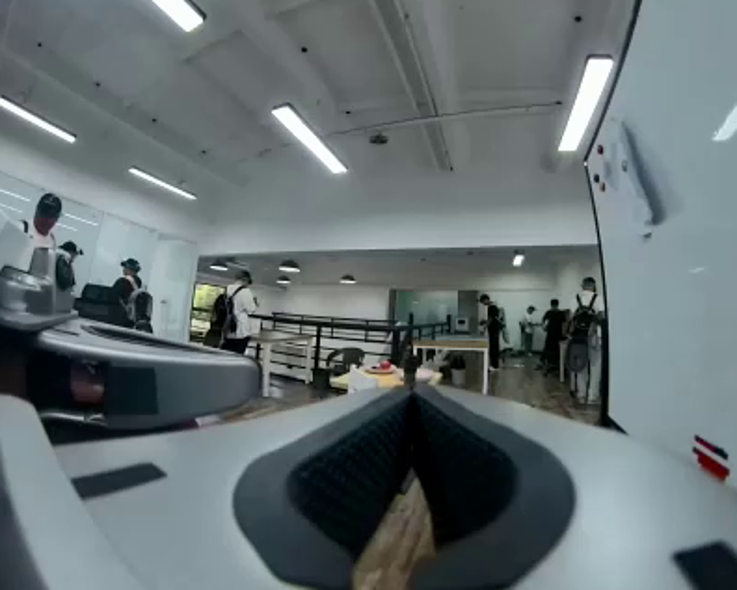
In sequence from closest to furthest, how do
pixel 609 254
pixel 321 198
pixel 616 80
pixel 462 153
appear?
pixel 616 80, pixel 609 254, pixel 462 153, pixel 321 198

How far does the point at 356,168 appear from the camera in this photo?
148.63 inches

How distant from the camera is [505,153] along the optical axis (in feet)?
9.773

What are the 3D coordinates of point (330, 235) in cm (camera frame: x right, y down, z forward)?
(-56.1, -84.7, 399.0)

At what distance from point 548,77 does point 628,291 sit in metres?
2.524

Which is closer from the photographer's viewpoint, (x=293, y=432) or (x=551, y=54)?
(x=293, y=432)

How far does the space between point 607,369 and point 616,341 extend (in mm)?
124

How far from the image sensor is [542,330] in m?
4.225

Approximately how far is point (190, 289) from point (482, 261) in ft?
17.239

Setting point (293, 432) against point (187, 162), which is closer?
point (293, 432)

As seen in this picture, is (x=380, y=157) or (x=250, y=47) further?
(x=380, y=157)

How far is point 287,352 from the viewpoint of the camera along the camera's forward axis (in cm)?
451.4

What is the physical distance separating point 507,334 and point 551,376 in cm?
102.9

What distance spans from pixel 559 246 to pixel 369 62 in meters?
2.969

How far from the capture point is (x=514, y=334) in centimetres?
438.6

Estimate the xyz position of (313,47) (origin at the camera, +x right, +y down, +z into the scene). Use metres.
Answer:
(-0.574, -2.159, 1.919)

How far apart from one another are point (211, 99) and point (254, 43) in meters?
1.116

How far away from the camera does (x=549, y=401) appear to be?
118.93 inches

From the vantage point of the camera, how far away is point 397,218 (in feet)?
11.968

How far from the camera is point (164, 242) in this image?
4487 millimetres

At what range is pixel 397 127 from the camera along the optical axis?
267.9cm

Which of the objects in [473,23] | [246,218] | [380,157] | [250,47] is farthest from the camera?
[246,218]

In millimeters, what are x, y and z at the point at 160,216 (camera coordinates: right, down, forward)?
(-3605, -1194, 4232)
